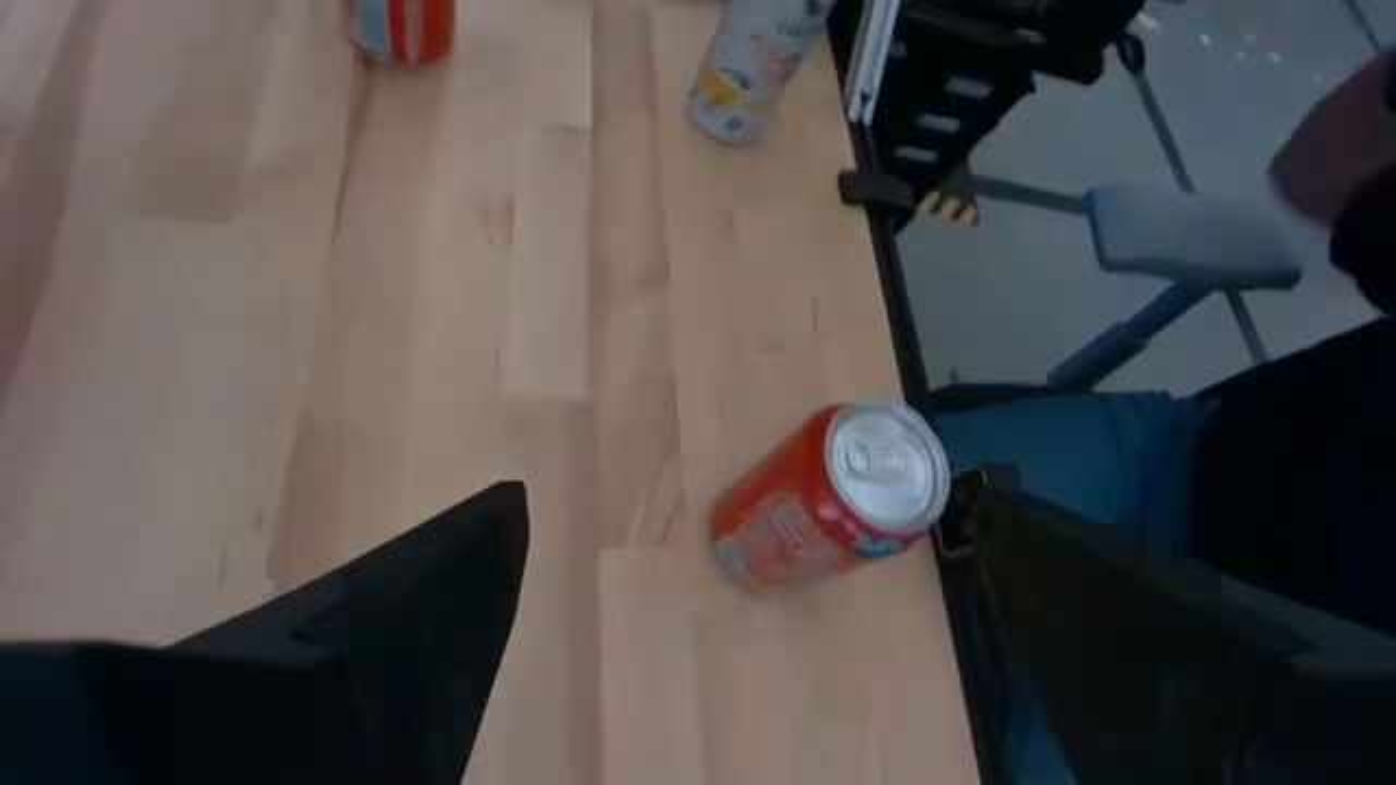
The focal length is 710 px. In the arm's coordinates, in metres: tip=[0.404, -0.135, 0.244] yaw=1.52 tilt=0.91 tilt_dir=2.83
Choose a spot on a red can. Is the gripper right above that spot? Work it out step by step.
Red can: at (836, 502)
Going straight down, the gripper lands at: (553, 704)
Error right in the image ≈ 0.082 m
Error up in the image ≈ 0.061 m
Image right, in the arm's axes = (cos(yaw), sin(yaw)) = (cos(1.52), sin(1.52)) = (0.051, 0.999)
Image up, in the arm's axes = (-sin(yaw), cos(yaw)) = (-0.999, 0.051)
Move = error right × image right + error up × image up = 0.082 × (0.051, 0.999) + 0.061 × (-0.999, 0.051) = (-0.057, 0.085) m
Target = tip + move = (0.404, -0.135) + (-0.057, 0.085) = (0.347, -0.050) m
Distance to move = √((-0.057)² + 0.085²) = 0.102 m
Lined up (within 0.02 m)? 0.102 ≥ 0.02, so no
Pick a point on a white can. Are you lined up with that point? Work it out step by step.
White can: at (768, 33)
Going straight down, the gripper lands at: (553, 704)
Error right in the image ≈ 0.069 m
Error up in the image ≈ 0.347 m
Image right, in the arm's axes = (cos(yaw), sin(yaw)) = (cos(1.52), sin(1.52)) = (0.051, 0.999)
Image up, in the arm's axes = (-sin(yaw), cos(yaw)) = (-0.999, 0.051)
Move = error right × image right + error up × image up = 0.069 × (0.051, 0.999) + 0.347 × (-0.999, 0.051) = (-0.343, 0.087) m
Target = tip + move = (0.404, -0.135) + (-0.343, 0.087) = (0.061, -0.048) m
Distance to move = √((-0.343)² + 0.087²) = 0.354 m
Lined up (within 0.02 m)? 0.354 ≥ 0.02, so no
